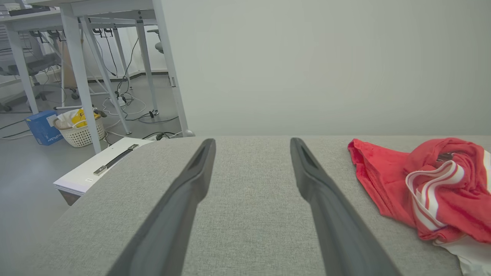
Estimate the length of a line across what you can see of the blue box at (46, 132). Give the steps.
Real size ~ 21.6 cm
Endpoints: (39, 112), (51, 143)
Size in pixels = sqrt((51 - 39)**2 + (143 - 112)**2) = 33 px
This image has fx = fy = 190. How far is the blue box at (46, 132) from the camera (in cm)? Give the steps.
Distance = focal length * real size / size in pixels = 190 * 21.6 / 33 = 124.4 cm
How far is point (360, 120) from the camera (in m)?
0.650
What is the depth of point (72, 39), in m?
0.773
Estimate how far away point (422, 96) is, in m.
0.582
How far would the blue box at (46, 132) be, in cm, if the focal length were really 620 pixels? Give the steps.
Distance = focal length * real size / size in pixels = 620 * 21.6 / 33 = 405.8 cm
